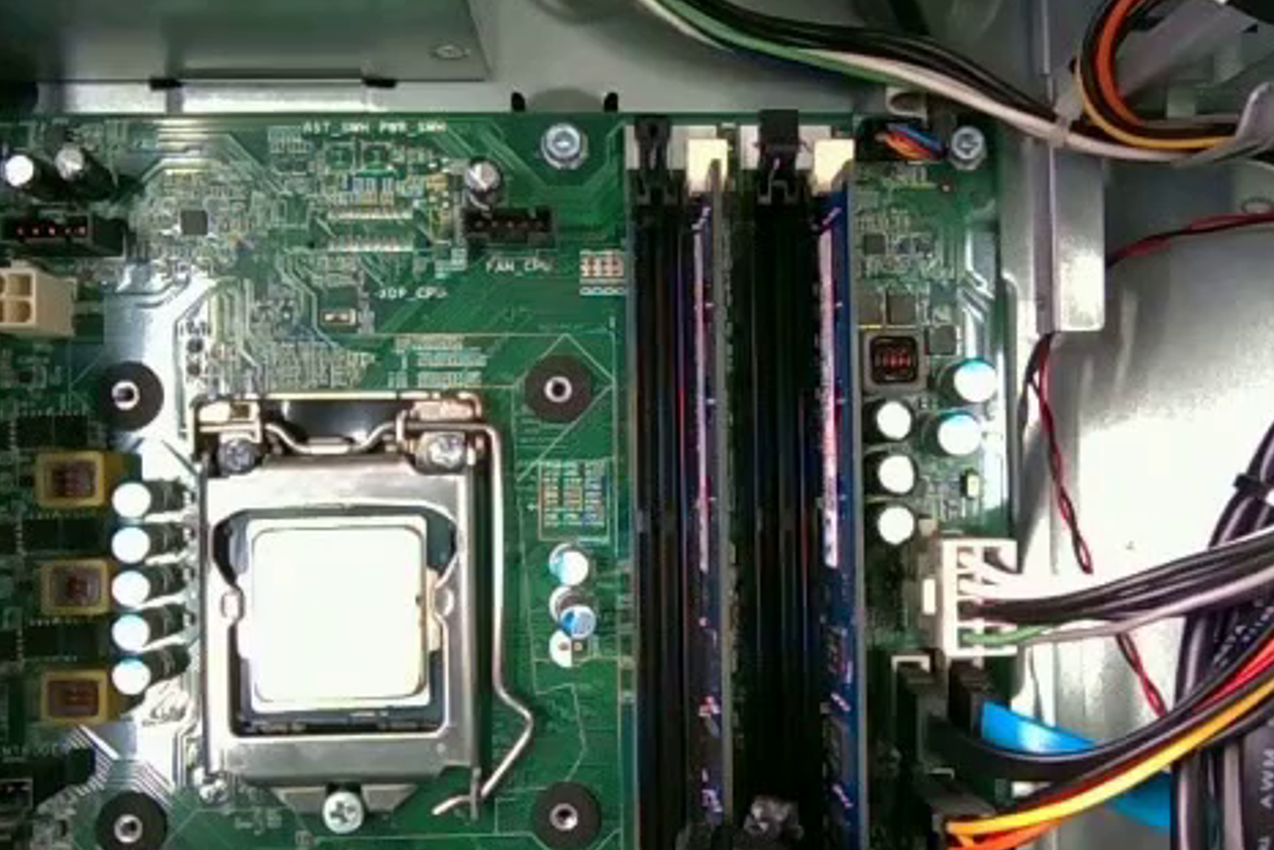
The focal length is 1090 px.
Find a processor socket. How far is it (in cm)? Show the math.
Position in the image: (343, 608)
Opposite edges: (347, 394), (352, 785)
Apparent span = √((352 − 347)² + (785 − 394)²) = 391 px
Physical span ≈ 6.7 cm
Distance from the camera = focal length × physical span ÷ apparent span = 1090 × 6.7 ÷ 391 = 18.7 cm
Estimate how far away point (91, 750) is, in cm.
18.6
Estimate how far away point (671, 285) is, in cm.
19.0
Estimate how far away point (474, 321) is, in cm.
19.2
